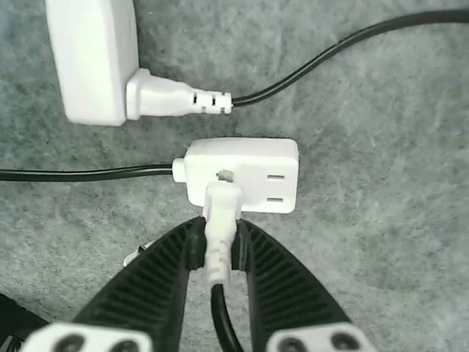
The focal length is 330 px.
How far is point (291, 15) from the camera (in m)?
0.12
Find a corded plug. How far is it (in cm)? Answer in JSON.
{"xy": [165, 99], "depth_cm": 12.3}
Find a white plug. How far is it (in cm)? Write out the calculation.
Pixel: (220, 213)
Endpoints: (205, 235), (233, 237)
Apparent size = sqrt((233 - 205)^2 + (237 - 235)^2) = 28 px
Real size ≈ 1.1 cm
Depth = focal length * real size / apparent size = 330 * 1.1 / 28 = 13.0 cm
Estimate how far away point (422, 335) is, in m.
0.22
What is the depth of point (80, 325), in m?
0.07
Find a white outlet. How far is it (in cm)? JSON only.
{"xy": [253, 172], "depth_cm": 13.9}
